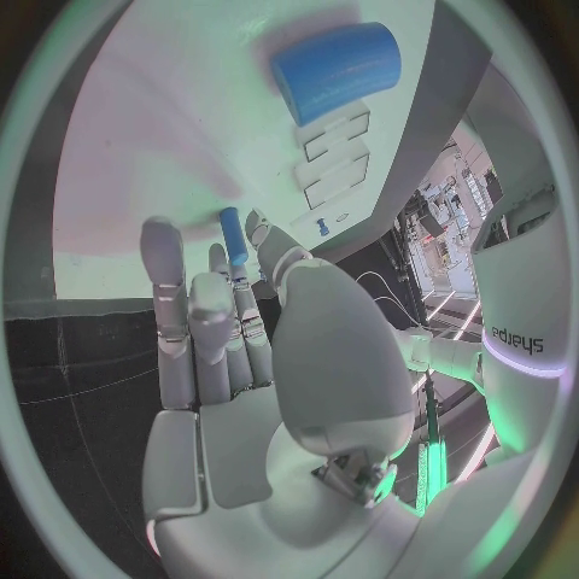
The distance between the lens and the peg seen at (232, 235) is 0.125 meters.
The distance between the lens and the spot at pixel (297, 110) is 0.056 meters.
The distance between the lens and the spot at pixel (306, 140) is 0.101 meters.
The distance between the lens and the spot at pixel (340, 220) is 0.268 meters.
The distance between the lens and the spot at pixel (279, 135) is 0.096 meters.
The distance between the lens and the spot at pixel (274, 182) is 0.137 meters.
